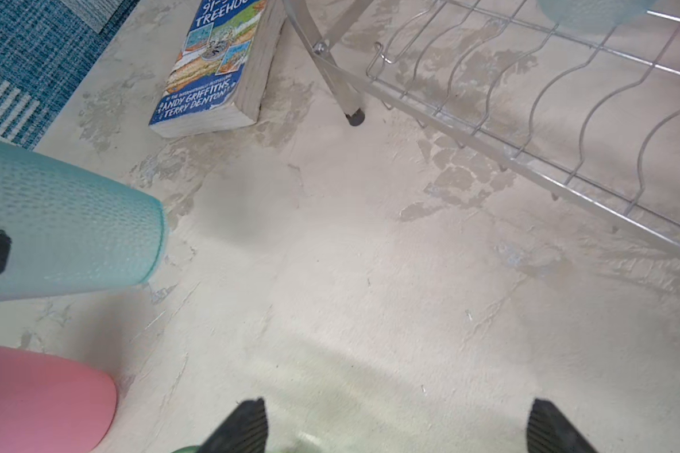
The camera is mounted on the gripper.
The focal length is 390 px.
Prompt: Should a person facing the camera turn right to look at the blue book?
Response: yes

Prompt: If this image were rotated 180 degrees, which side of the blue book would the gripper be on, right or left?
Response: left

